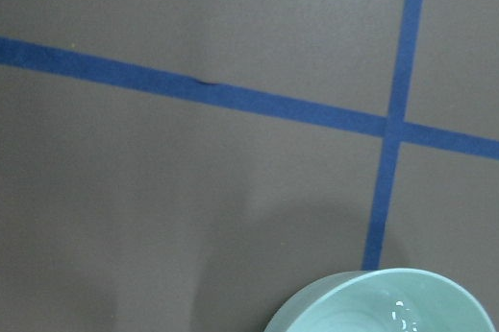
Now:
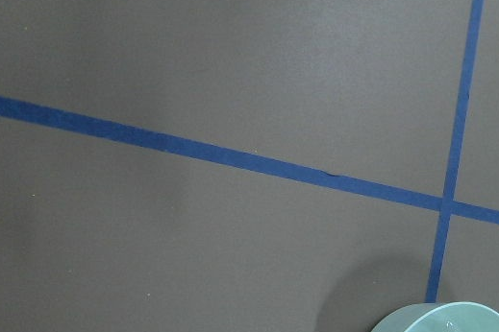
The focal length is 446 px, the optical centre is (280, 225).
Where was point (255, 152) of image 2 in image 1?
[70, 46]
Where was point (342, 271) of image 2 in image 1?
[231, 227]
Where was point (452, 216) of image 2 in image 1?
[402, 144]
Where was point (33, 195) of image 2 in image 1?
out of view
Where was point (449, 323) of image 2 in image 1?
[397, 298]
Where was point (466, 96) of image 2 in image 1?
out of view
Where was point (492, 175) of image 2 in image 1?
[465, 83]
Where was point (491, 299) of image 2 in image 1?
[463, 263]
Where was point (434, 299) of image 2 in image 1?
[375, 265]
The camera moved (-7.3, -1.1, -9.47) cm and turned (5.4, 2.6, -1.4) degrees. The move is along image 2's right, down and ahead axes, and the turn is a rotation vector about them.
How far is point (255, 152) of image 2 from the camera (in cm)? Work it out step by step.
Match in image 1: (70, 46)
Lens distortion: small
With the camera's turn undone = (70, 46) rotated by (-5.4, -2.6, 1.4) degrees = (56, 85)
Disparity in x = 56 − 255 = -199 px
Pixels from centre = 56 − 280 = -224 px
Depth = (focal length × move right − pixels from centre × move ahead) ÷ disparity = (446 × (-7.3) − (-224) × (-9.47)) ÷ (-199) = (-3255.8 − 2121.28) ÷ (-199) = -5377.08 ÷ (-199) = 27.0 cm
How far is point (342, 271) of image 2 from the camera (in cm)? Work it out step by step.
Match in image 1: (231, 227)
Lens distortion: small
With the camera's turn undone = (231, 227) rotated by (-5.4, -2.6, 1.4) degrees = (210, 268)
Disparity in x = 210 − 342 = -132 px
Pixels from centre = 210 − 280 = -70 px
Depth = (focal length × move right − pixels from centre × move ahead) ÷ disparity = (446 × (-7.3) − (-70) × (-9.47)) ÷ (-132) = (-3255.8 − 662.9) ÷ (-132) = -3918.7 ÷ (-132) = 29.7 cm
